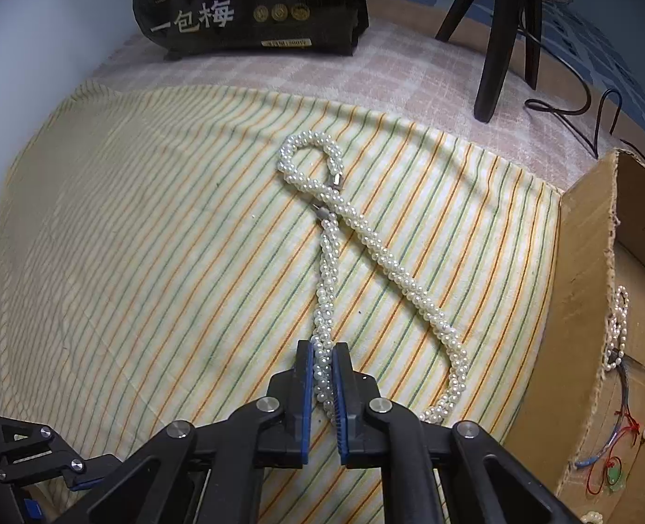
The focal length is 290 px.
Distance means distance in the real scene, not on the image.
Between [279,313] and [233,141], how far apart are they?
118 mm

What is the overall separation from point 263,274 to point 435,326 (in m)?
0.09

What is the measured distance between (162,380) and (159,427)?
0.03m

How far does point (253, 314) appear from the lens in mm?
135

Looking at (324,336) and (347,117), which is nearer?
(324,336)

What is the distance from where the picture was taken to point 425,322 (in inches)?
5.03

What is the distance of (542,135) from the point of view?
0.16 meters

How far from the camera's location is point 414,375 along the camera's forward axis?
0.390ft

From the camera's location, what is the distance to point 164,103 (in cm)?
20.0

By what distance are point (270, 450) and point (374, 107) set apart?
7.75 inches

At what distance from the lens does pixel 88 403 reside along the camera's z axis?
0.12m

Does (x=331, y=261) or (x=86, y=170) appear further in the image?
(x=86, y=170)

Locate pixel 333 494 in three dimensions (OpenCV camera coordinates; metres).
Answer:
(0.006, 0.109, 0.102)

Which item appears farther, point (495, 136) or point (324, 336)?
point (495, 136)

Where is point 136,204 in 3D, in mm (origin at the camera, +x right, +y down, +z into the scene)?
(-128, -41, 167)

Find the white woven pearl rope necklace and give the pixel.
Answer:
(373, 245)

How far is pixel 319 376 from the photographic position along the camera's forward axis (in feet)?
0.39

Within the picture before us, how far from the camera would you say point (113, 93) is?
22.5 cm
